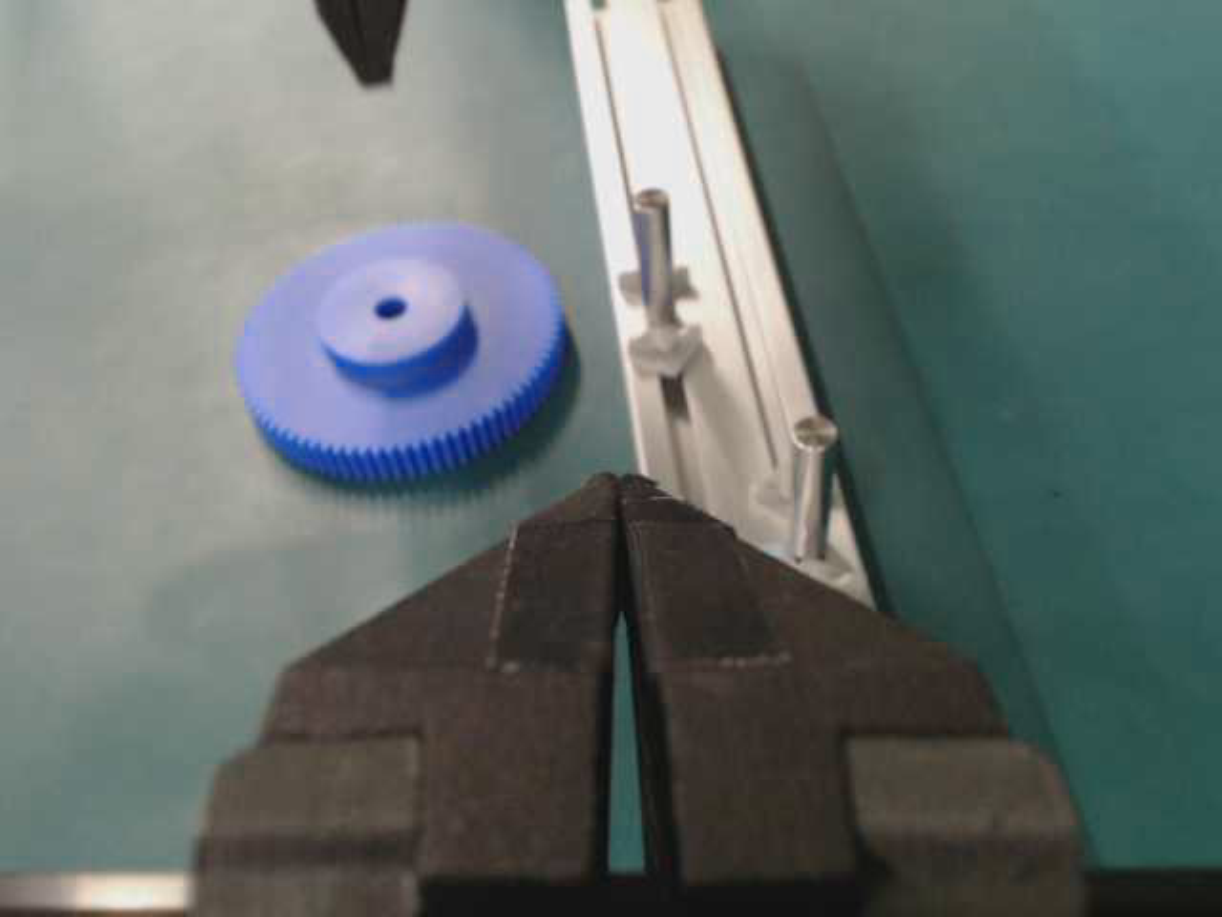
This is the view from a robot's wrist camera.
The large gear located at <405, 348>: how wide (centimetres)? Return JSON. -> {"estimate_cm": 12.1}
